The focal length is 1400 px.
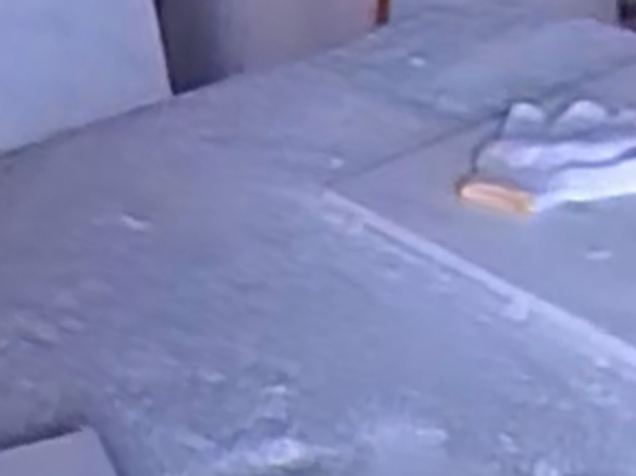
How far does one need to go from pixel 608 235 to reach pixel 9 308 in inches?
15.43

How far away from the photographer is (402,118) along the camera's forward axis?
3.777 ft

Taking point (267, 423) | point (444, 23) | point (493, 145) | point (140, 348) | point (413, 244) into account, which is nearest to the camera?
point (267, 423)

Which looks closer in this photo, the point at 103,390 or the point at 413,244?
the point at 103,390

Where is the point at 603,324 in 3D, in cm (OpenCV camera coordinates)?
(16.9, 5.1, 88.2)

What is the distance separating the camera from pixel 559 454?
0.773 m

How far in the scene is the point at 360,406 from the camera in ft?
2.629

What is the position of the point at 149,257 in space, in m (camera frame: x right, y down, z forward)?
(-0.116, 0.014, 0.962)

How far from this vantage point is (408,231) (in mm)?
971

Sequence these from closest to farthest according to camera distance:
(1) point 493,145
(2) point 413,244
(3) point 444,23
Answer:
(2) point 413,244
(1) point 493,145
(3) point 444,23

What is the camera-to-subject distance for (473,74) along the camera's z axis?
3.992 ft

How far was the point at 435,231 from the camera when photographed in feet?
3.164

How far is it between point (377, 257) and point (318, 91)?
307mm

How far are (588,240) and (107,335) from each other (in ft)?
1.041

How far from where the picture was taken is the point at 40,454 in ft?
2.362

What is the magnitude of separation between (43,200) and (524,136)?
0.367 metres

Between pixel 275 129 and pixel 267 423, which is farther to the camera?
pixel 275 129

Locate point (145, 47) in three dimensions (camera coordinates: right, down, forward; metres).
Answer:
(-0.287, -0.319, 2.316)

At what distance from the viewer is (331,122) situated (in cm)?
115.9

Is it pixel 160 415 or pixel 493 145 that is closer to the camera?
pixel 160 415

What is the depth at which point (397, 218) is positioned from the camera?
3.220 feet

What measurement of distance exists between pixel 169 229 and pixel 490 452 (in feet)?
1.066

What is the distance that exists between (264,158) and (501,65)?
0.257 m
